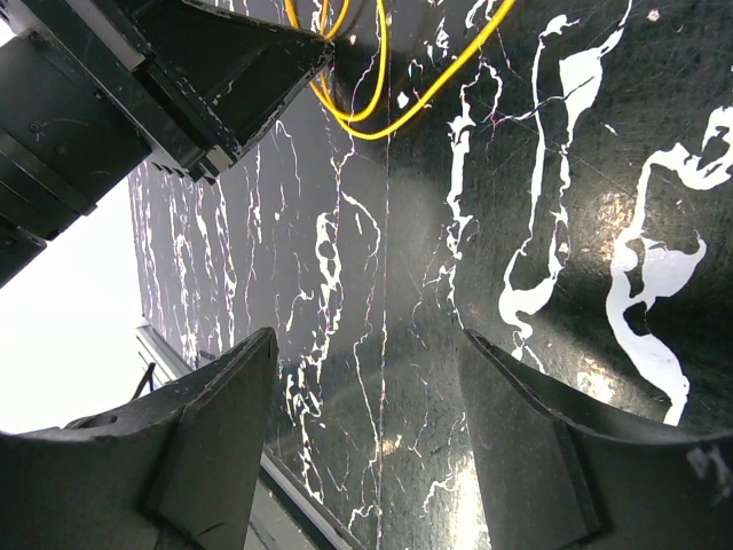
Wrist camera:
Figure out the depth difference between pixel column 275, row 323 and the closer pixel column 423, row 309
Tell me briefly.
Around 0.124 m, I think.
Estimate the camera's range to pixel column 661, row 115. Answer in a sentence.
Its depth is about 0.120 m.
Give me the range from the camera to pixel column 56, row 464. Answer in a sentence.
The camera is 0.046 m from pixel column 56, row 464.
